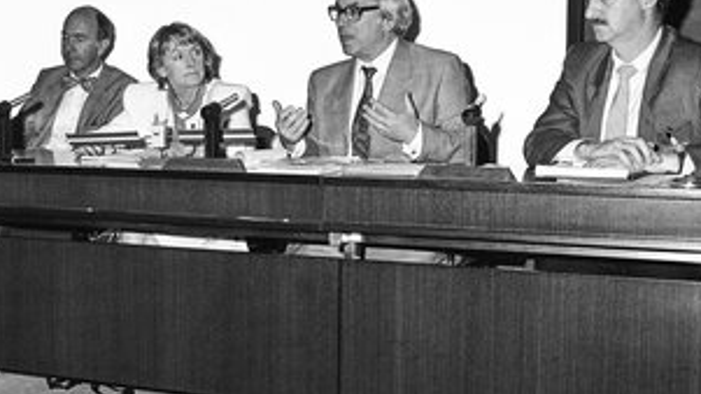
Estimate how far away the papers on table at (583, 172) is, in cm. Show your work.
Opposite edges: (532, 174), (635, 174)
Actual span parallel to the image plane ≈ 22.9 cm
Span in the image = 635 - 532 = 103 px
Focal length ≈ 1200 px
Depth = focal length · actual span / span in the image = 1200 · 22.9 / 103 = 266.8 cm
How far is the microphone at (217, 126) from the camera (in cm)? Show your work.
Opposite edges: (215, 101), (218, 159)
Actual span parallel to the image plane ≈ 15.5 cm
Span in the image = √((218 - 215)² + (159 - 101)²) = 58 px
Depth = focal length · actual span / span in the image = 1200 · 15.5 / 58 = 320.7 cm
